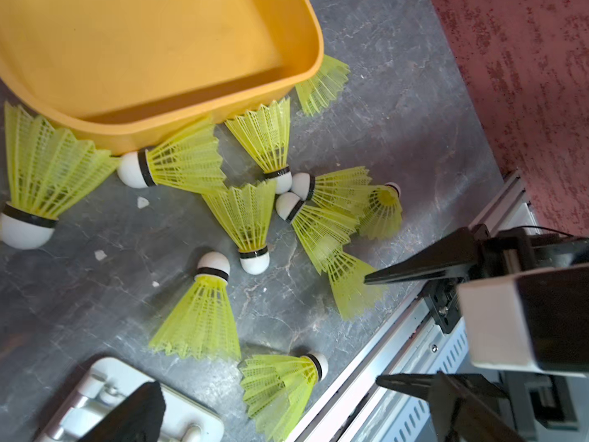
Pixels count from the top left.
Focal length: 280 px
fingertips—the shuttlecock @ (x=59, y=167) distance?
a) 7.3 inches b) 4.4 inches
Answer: a) 7.3 inches
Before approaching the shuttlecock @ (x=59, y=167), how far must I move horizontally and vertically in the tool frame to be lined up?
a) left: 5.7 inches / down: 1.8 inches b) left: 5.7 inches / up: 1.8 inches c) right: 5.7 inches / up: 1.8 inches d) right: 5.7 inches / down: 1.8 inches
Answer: b) left: 5.7 inches / up: 1.8 inches
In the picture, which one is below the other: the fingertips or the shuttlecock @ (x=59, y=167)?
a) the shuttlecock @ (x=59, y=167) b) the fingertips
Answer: b) the fingertips
